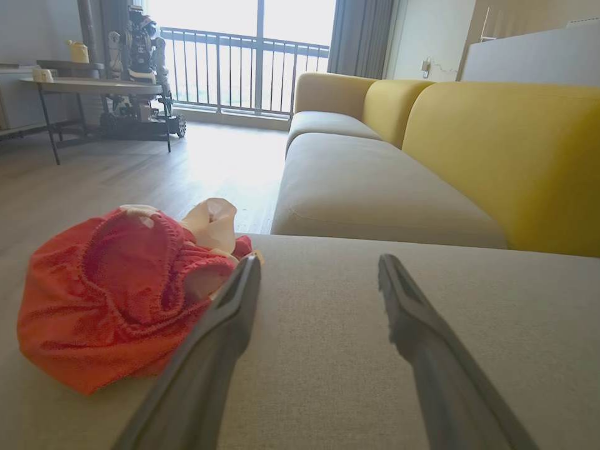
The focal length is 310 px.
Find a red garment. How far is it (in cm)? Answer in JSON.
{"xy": [113, 307], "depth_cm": 23.1}
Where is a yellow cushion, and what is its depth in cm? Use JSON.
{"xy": [569, 157], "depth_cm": 65.7}
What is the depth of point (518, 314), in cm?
36.3
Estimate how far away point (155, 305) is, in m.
0.240
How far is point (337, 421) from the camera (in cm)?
23.5
